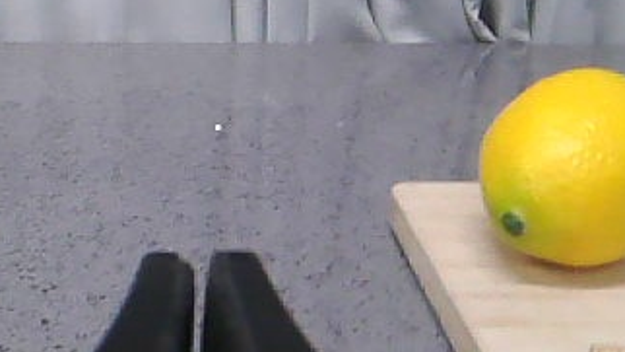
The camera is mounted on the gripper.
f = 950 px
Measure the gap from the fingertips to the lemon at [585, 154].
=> 25.1 cm
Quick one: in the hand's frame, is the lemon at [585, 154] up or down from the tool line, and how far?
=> 7.8 cm down
